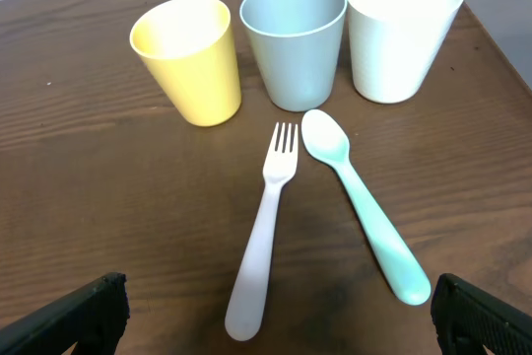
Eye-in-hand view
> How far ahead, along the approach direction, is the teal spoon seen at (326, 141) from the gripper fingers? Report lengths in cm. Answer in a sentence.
The along-axis distance from the fingertips to the teal spoon seen at (326, 141) works out to 16.9 centimetres.
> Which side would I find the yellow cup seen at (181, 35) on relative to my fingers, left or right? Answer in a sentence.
To bring the tool in line with the yellow cup seen at (181, 35), nudge it left.
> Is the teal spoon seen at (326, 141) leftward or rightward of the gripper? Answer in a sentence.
Horizontally, the teal spoon seen at (326, 141) is offset from the gripper to the right.
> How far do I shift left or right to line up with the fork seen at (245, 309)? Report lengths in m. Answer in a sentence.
Lining my fingers up with the fork seen at (245, 309) takes a sideways move of 0.018 metres to the left.
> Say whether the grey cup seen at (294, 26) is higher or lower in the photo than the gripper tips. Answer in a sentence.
The grey cup seen at (294, 26) is higher in the photo.
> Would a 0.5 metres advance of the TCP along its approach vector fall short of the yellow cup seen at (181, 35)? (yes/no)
No
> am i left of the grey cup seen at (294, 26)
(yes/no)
Yes
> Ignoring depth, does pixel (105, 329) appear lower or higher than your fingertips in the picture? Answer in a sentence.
In the picture, pixel (105, 329) appears lower than the fingertips.
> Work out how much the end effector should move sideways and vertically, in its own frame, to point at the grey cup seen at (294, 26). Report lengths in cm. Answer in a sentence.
The alignment correction needed for the grey cup seen at (294, 26) in the gripper's frame is 1.6 centimetres to the right and 6.9 centimetres up.
